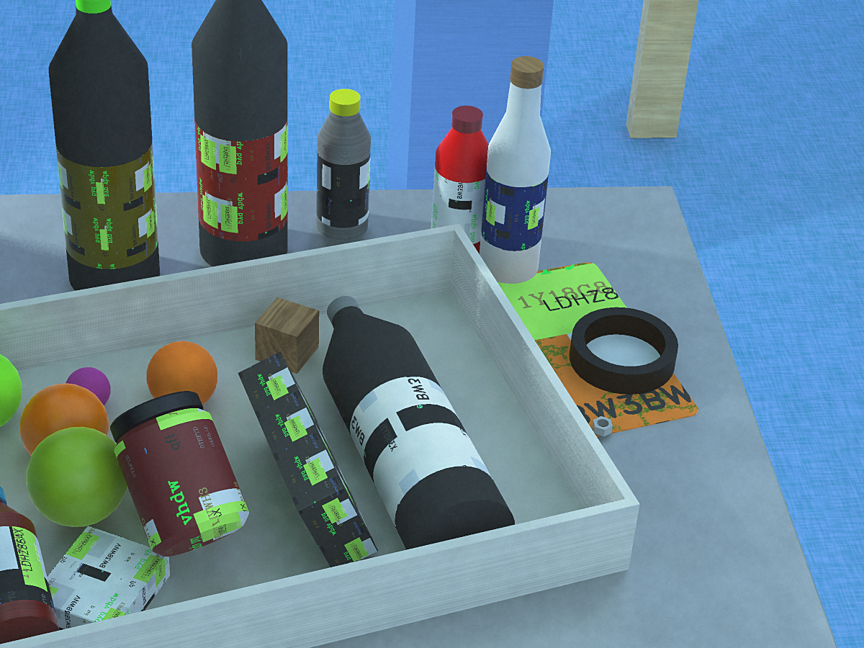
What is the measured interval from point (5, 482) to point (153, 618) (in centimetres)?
26.9

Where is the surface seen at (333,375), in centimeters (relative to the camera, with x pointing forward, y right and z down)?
(152.3, -8.5, 4.5)

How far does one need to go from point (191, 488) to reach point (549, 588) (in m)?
0.304

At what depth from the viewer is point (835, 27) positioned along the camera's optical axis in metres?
3.936

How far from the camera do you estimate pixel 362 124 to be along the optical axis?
172.4 centimetres

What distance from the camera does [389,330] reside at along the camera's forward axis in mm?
1530

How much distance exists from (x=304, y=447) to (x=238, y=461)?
0.133m

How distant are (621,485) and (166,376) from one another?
0.407 metres

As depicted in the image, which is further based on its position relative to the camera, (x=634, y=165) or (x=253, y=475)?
(x=634, y=165)

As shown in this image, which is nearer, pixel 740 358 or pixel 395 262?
pixel 395 262

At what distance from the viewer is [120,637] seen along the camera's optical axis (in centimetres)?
128.0

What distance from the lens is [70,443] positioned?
138.8 cm

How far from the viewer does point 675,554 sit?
146.0cm

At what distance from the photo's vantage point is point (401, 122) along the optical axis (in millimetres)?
2977

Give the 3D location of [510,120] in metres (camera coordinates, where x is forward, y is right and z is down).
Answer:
(1.642, 0.074, -0.190)

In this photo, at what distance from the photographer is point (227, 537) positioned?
4.742 feet

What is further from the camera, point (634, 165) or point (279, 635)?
point (634, 165)
